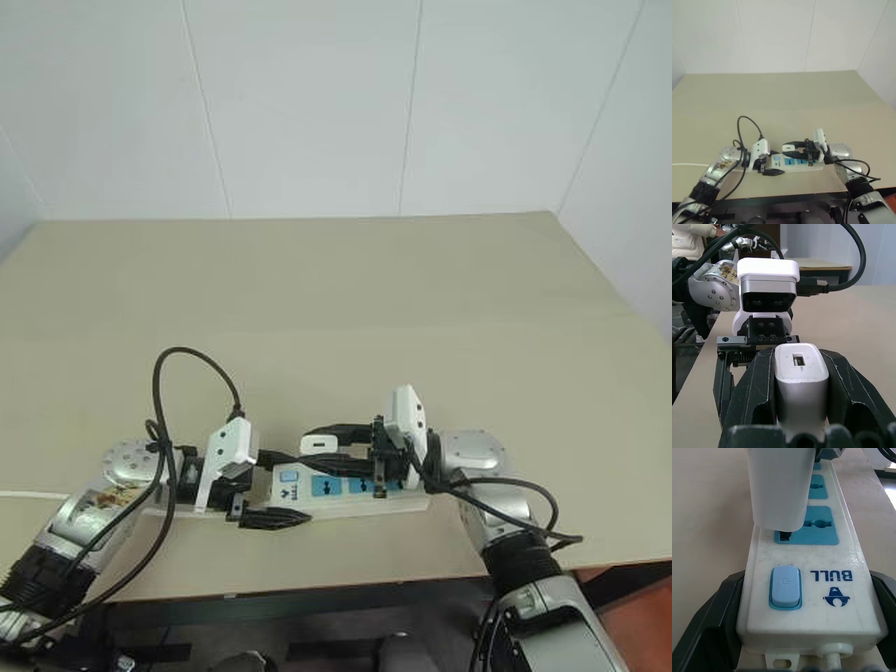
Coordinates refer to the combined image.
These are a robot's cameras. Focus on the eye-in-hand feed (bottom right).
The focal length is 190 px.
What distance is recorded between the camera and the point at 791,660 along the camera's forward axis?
8.5cm

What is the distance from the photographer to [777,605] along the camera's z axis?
0.072m

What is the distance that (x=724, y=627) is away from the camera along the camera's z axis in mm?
61

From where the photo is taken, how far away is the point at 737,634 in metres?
0.070

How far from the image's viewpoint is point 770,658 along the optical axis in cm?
8.5

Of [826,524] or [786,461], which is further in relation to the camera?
[826,524]

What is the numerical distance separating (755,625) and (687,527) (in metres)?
0.112

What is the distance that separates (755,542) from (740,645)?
4.9 centimetres

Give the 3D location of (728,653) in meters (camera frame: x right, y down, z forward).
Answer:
(-0.020, 0.033, 0.065)

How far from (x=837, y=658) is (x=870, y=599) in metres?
0.026

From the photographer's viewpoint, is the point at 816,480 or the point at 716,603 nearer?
the point at 716,603

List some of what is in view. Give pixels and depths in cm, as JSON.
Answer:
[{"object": "short dark prong", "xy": [784, 535], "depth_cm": 9.7}, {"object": "blue socket", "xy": [816, 527], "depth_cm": 10.3}, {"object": "white charger", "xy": [778, 490], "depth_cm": 7.0}]

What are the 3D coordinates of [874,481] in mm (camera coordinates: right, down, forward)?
(103, -90, 207)

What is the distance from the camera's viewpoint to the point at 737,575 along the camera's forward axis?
0.284 feet

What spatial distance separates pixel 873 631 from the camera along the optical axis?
67mm

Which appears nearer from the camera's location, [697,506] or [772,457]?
[772,457]

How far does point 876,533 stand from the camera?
0.154 metres

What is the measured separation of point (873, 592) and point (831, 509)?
62mm
